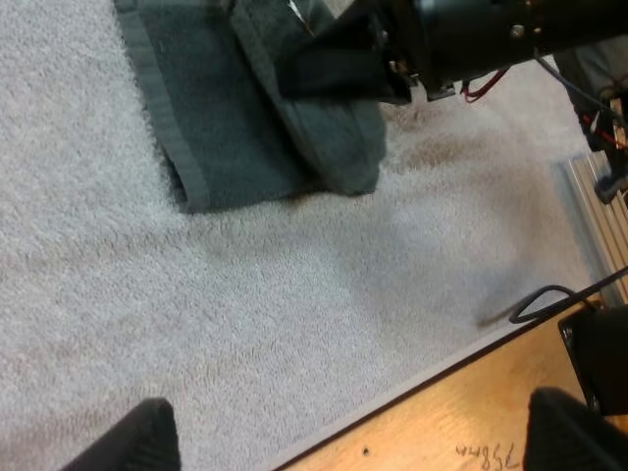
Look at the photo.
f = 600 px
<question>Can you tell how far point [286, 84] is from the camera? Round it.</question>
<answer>That's 35 centimeters.</answer>
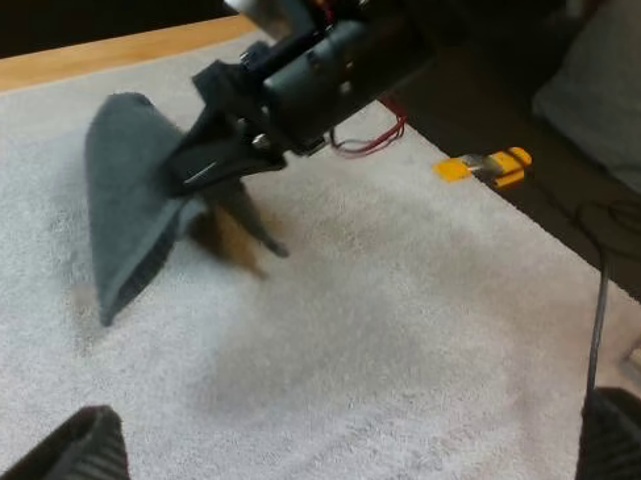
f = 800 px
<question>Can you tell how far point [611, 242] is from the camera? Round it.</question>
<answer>That's 119 centimeters.</answer>
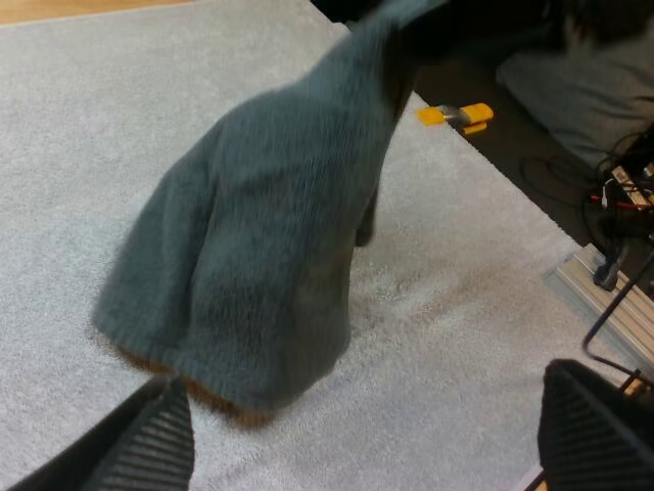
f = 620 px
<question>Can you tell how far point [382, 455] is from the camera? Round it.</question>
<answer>That's 46 centimeters.</answer>
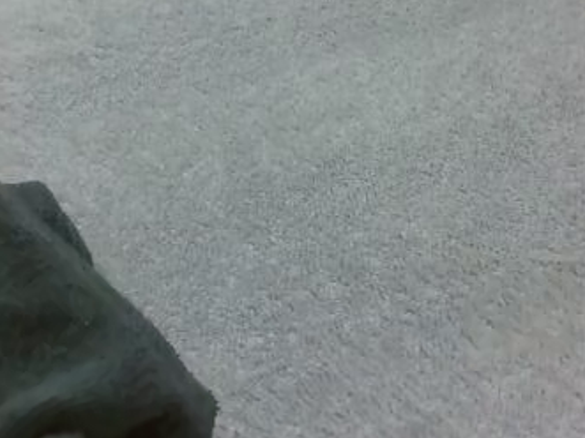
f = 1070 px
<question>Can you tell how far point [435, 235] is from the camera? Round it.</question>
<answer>That's 41 centimeters.</answer>
